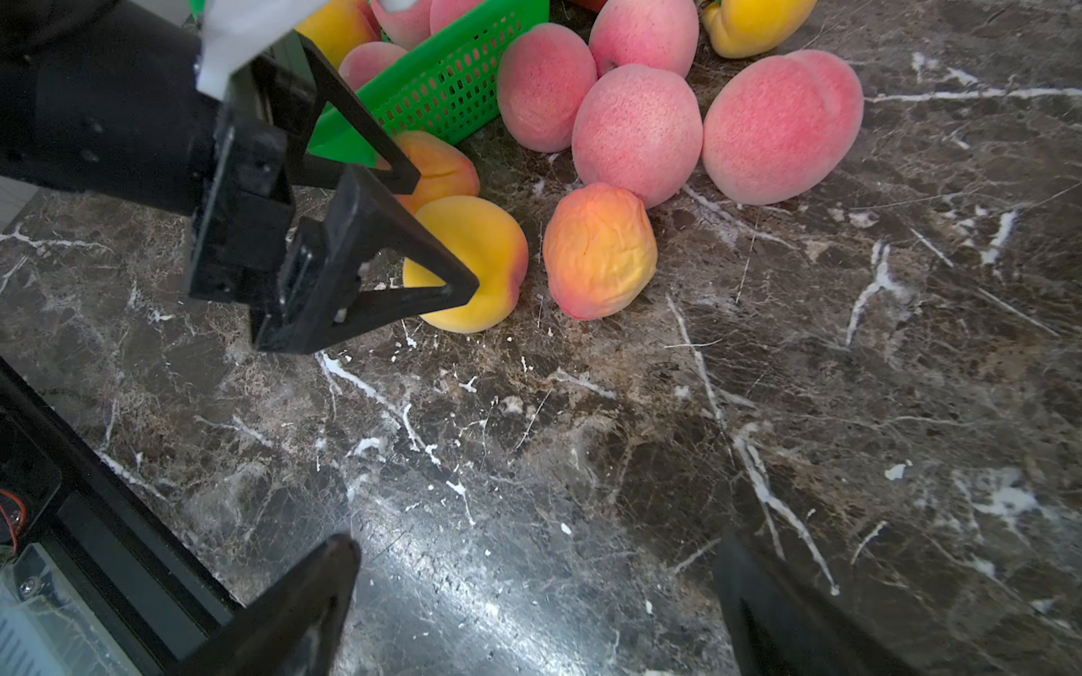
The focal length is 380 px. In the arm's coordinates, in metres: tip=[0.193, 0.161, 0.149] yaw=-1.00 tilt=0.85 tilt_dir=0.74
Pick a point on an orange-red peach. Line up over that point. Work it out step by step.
Orange-red peach: at (599, 247)
Spot straight below the gripper: (585, 517)
Offset right in the image ≈ 0.017 m
Offset up in the image ≈ 0.129 m
Image right, in the arm's axes = (cos(yaw), sin(yaw)) = (cos(-1.00), sin(-1.00)) = (0.540, -0.841)
Image up, in the arm's axes = (-sin(yaw), cos(yaw)) = (0.841, 0.540)
Move = offset right × image right + offset up × image up = 0.017 × (0.540, -0.841) + 0.129 × (0.841, 0.540) = (0.118, 0.055) m
Goal = tip + move = (0.193, 0.161) + (0.118, 0.055) = (0.311, 0.216) m
Length of the move = √(0.118² + 0.055²) = 0.130 m
Lined up before moving (within 0.02 m)? 0.130 ≥ 0.02, so no
